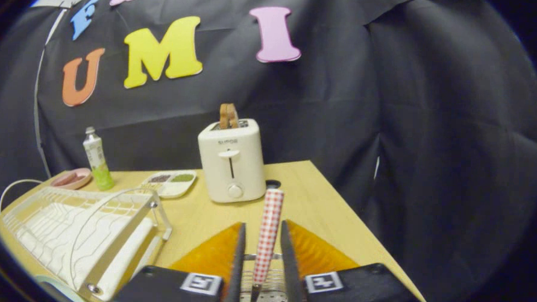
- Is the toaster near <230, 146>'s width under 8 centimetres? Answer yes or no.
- no
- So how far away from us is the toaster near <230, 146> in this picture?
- From where the picture was taken, the toaster near <230, 146> is about 358 millimetres away.
